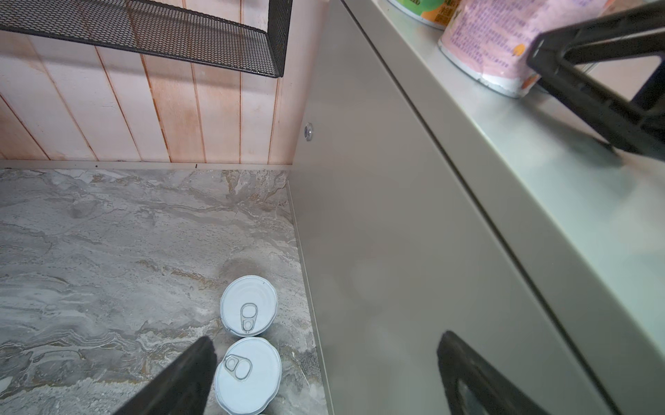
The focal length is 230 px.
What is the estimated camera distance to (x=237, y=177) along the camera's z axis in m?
0.493

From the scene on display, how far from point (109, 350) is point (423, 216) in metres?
0.399

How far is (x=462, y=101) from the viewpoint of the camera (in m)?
0.127

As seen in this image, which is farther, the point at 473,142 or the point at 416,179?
the point at 416,179

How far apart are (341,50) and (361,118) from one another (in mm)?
87

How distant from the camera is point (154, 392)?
0.066 metres

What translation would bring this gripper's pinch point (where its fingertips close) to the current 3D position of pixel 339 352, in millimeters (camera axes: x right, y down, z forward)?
(18, 108, 192)

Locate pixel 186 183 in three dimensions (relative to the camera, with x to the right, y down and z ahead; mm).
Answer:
(-270, -56, 451)

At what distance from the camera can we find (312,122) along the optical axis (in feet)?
1.140

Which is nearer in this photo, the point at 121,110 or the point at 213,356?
the point at 213,356

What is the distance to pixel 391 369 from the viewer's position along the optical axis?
0.191 metres

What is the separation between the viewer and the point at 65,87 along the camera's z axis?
34.8 centimetres

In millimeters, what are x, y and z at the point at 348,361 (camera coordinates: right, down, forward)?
(26, 158, 267)

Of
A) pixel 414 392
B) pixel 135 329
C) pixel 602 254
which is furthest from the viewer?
pixel 135 329

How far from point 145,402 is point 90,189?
19.24 inches

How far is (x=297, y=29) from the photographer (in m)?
0.378

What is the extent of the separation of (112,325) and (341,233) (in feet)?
1.064

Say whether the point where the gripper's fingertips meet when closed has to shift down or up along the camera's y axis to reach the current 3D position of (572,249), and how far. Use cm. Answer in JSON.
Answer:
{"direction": "up", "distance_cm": 3.9}

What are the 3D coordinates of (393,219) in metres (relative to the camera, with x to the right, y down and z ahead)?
(0.052, 0.004, 0.178)

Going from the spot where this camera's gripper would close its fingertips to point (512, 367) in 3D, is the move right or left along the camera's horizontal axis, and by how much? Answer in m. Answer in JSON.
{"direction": "right", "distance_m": 0.084}

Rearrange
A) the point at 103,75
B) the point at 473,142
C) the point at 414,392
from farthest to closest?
the point at 103,75 > the point at 414,392 > the point at 473,142

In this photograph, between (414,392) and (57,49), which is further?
(57,49)

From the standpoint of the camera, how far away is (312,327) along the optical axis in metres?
0.379

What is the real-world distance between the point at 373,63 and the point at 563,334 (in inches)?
7.82

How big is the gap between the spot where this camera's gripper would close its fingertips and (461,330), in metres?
0.082

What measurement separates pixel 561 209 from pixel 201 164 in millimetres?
553

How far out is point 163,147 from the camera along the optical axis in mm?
463
